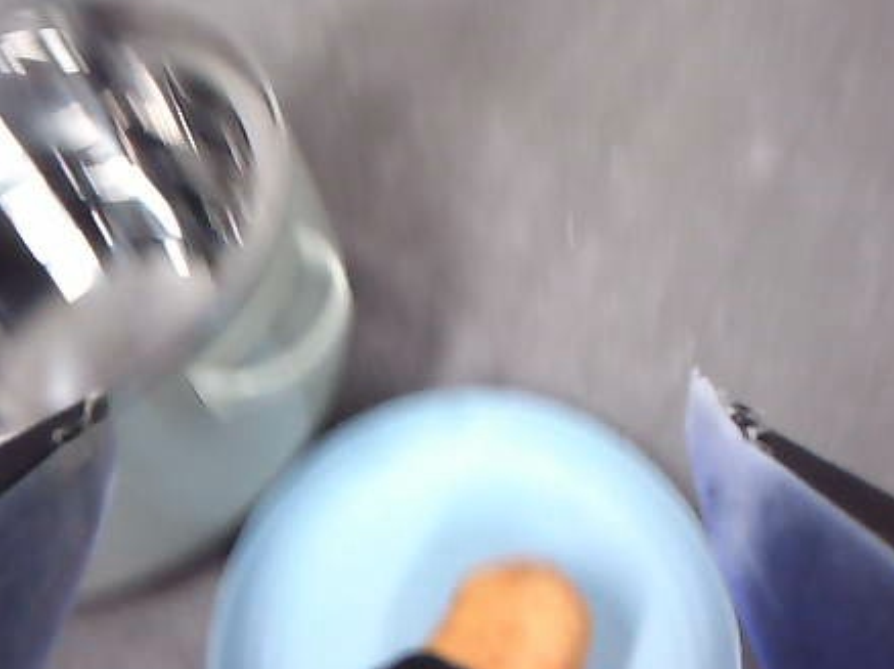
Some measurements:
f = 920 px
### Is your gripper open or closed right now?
It's open.

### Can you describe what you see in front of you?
I see a round light blue dish or bowl with an orange object in it, next to a shiny, clear glass-like container. They sit on a blurry grey surface. The bluish-purple fingers of my gripper show at the left and right edges.

### Which way is the point at (430, 510) from the fingertips, left or right, and how far? Reply in plain English.
The left/right gap between the gripper fingers and the point at (430, 510) measures 1.1 cm to the right.

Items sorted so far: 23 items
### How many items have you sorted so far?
23 items.

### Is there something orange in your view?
Yes, there is an orange object near the bottom of the view.

